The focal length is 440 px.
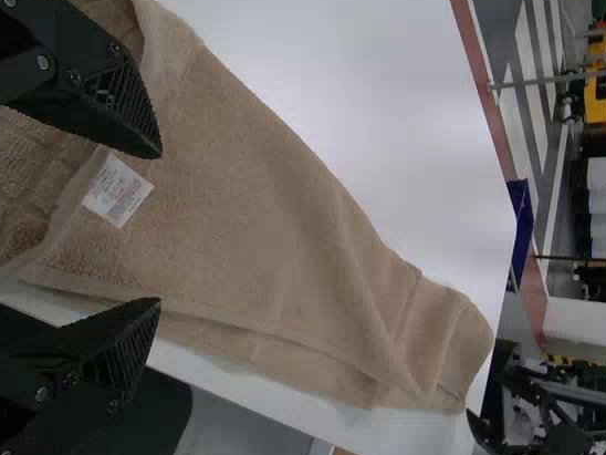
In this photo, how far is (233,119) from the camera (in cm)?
30.0

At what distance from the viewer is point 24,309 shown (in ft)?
0.688

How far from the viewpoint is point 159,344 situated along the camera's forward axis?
268 millimetres

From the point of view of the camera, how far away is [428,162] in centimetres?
58.0

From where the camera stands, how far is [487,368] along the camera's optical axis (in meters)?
0.857

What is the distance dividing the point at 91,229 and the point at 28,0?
5.21 inches

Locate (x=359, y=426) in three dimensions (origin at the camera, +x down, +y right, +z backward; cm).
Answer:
(21.6, 6.2, -46.8)

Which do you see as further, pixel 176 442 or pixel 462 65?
pixel 176 442

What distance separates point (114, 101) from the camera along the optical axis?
141mm

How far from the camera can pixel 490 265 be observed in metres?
0.838

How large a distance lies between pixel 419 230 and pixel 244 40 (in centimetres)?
35.0

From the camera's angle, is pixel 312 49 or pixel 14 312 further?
pixel 312 49

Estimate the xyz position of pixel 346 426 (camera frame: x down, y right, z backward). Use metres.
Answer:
(0.206, 0.045, -0.446)

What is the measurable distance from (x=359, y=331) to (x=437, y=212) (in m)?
0.253

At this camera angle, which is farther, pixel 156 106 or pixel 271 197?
pixel 271 197

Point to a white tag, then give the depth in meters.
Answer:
(117,190), 0.233 meters

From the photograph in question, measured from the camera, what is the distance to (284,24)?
1.131 ft

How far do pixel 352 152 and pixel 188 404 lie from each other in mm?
670
